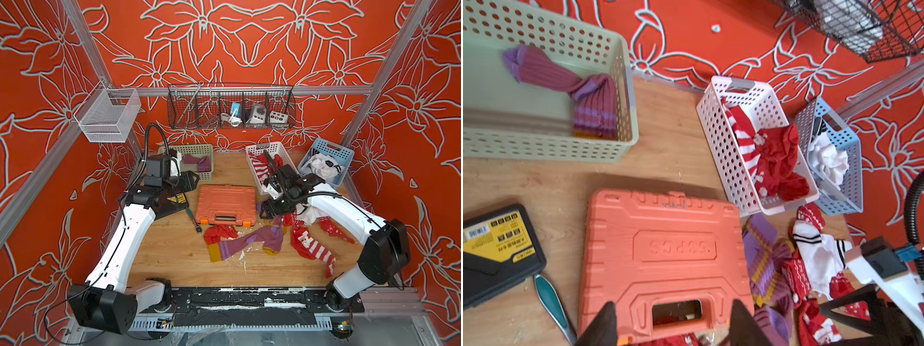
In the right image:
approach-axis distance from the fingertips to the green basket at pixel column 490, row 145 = 21 cm
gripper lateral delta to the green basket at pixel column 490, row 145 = 23 cm left
